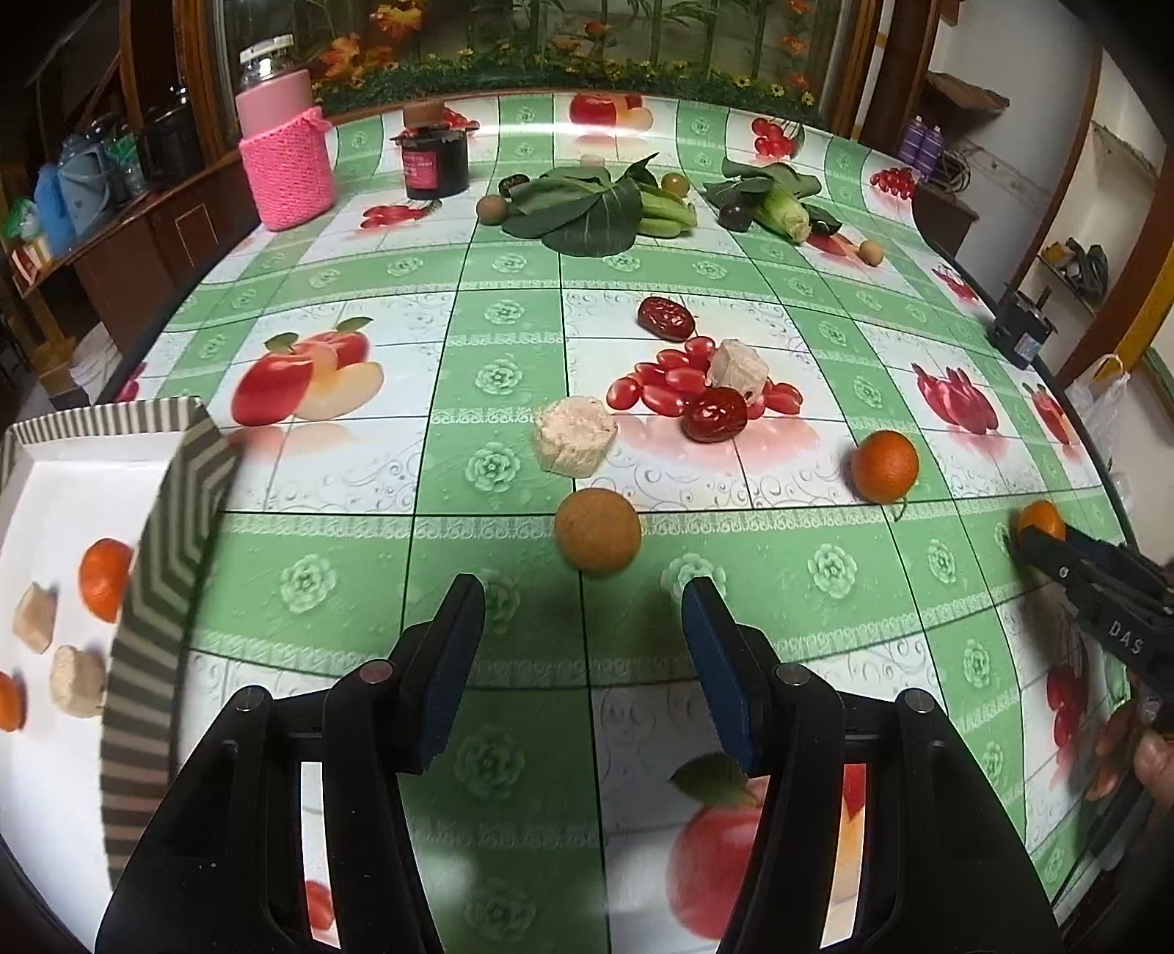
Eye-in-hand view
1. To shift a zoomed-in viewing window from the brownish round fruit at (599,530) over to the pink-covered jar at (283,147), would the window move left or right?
left
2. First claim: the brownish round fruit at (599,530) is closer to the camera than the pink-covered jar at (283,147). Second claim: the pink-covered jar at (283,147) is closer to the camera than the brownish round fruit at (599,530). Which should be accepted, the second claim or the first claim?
the first claim
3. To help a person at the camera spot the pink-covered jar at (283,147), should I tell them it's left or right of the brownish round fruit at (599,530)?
left
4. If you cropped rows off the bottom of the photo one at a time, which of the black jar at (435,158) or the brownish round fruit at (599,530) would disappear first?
the brownish round fruit
